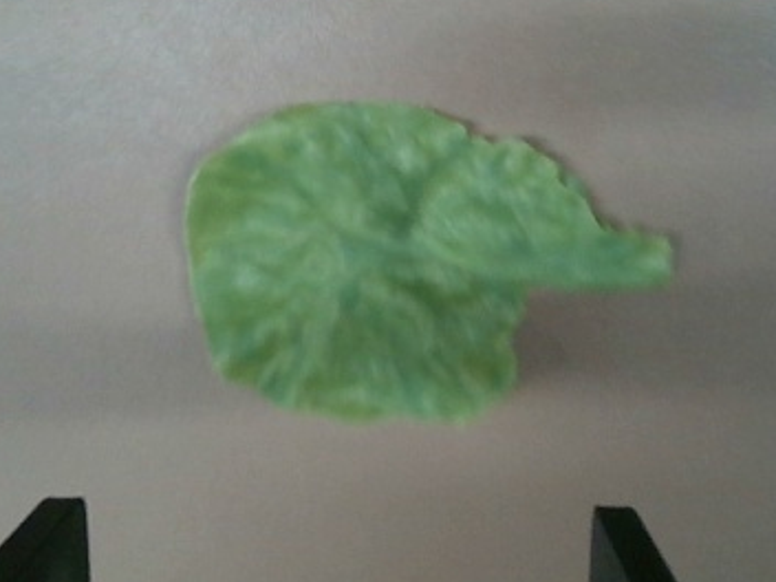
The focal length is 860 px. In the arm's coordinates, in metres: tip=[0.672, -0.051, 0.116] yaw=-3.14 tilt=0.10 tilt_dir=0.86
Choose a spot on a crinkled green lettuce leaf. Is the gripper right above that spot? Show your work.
Crinkled green lettuce leaf: at (371, 241)
Going straight down, the gripper lands at: (386, 357)
Error right in the picture ≈ -0.003 m
Error up in the picture ≈ 0.039 m
Picture right, in the arm's axes = (cos(yaw), sin(yaw)) = (cos(-3.14), sin(-3.14)) = (-1.000, -0.002)
Picture up, in the arm's axes = (-sin(yaw), cos(yaw)) = (0.002, -1.000)
Move = error right · picture right + error up · picture up = -0.003 · (-1.000, -0.002) + 0.039 · (0.002, -1.000) = (0.003, -0.039) m
Goal = tip + move = (0.672, -0.051) + (0.003, -0.039) = (0.675, -0.090) m
Length of the move = √(0.003² + (-0.039)²) = 0.039 m
Lined up (within 0.02 m)? 0.039 ≥ 0.02, so no
